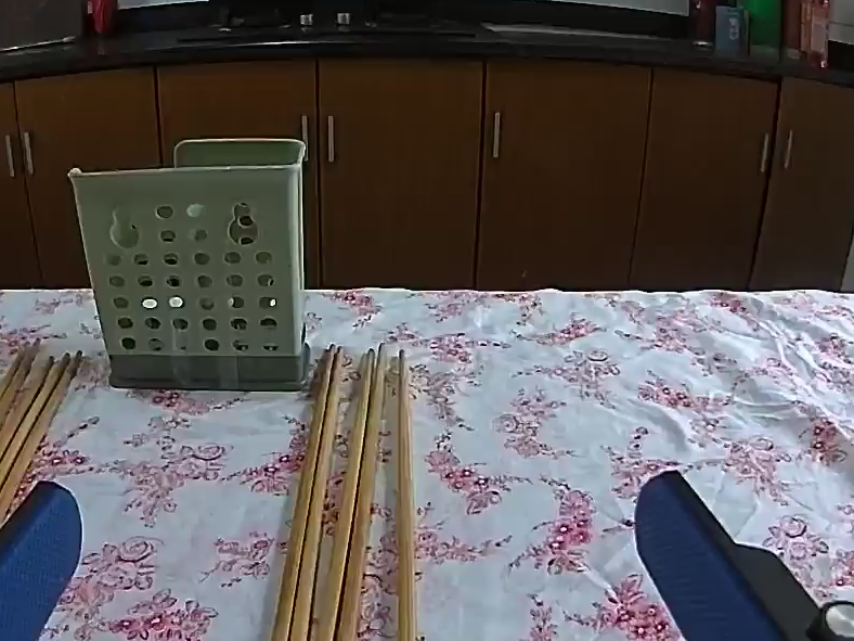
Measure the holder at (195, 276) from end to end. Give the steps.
Physical span ~ 15.3 cm
Edges: (187, 143), (192, 388)
Apparent span = sqrt((192 - 187)**2 + (388 - 143)**2) = 245 px
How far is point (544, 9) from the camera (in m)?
1.87
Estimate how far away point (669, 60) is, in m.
1.40
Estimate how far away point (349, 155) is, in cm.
151.5
